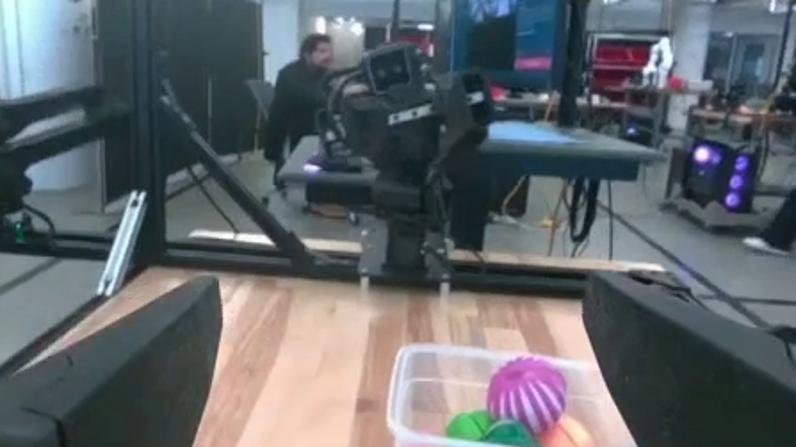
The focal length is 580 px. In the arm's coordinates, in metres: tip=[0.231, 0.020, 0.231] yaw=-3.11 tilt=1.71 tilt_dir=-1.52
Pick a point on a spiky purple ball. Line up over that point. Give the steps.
Spiky purple ball: at (526, 390)
Where the gripper would land: below the image
Offset right in the image ≈ 0.123 m
Offset up in the image ≈ 0.248 m
Image right, in the arm's axes = (cos(yaw), sin(yaw)) = (cos(-3.11), sin(-3.11)) = (-1.000, -0.032)
Image up, in the arm's axes = (-sin(yaw), cos(yaw)) = (0.032, -1.000)
Move = offset right × image right + offset up × image up = 0.123 × (-1.000, -0.032) + 0.248 × (0.032, -1.000) = (-0.115, -0.252) m
Goal = tip + move = (0.231, 0.020) + (-0.115, -0.252) = (0.116, -0.232) m
Length of the move = √((-0.115)² + (-0.252)²) = 0.277 m
Lined up before moving (within 0.02 m)? 0.277 ≥ 0.02, so no
